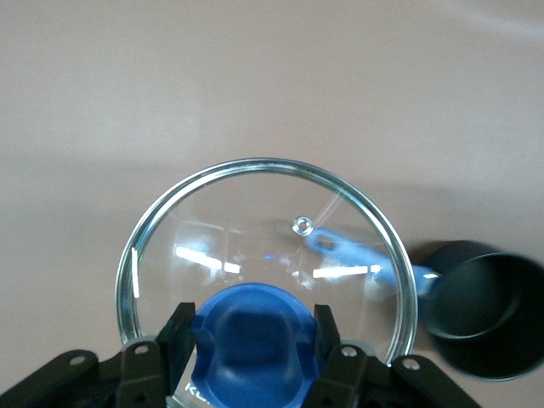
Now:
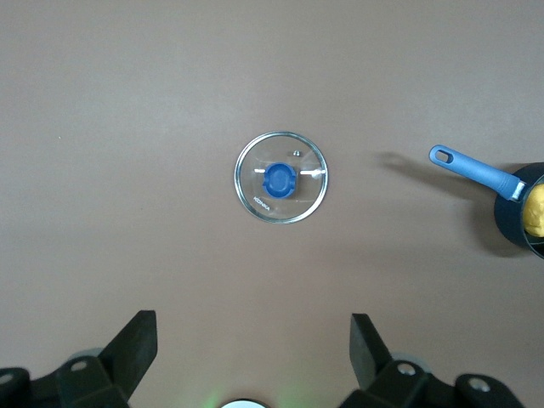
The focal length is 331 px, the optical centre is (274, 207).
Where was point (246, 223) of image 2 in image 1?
[112, 293]
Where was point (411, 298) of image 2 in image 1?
hidden
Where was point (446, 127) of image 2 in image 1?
hidden
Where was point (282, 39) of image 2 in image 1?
[151, 76]
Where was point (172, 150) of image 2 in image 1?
[23, 203]
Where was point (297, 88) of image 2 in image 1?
[169, 137]
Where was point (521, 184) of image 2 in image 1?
[431, 275]
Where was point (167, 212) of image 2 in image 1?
[20, 275]
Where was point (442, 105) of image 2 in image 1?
[347, 165]
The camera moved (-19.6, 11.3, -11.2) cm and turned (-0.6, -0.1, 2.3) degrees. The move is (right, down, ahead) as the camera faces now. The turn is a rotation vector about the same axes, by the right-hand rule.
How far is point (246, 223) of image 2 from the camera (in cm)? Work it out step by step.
In image 1: (112, 293)
Lens distortion: small
Without the rotation = (112, 293) rotated by (0.6, 0.1, -2.3) degrees = (117, 296)
Disparity in x = 117 - 246 = -129 px
Pixels from centre = 117 - 274 = -157 px
Depth = (focal length × move right - pixels from centre × move ahead) / disparity = (331 × (-19.6) - (-157) × (-11.2)) / (-129) = (-6487.6 - 1758.4) / (-129) = -8246 / (-129) = 63.9 cm
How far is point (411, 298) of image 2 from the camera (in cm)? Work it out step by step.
In image 1: hidden, so can't triangulate
Estimated depth ≈ 63.8 cm
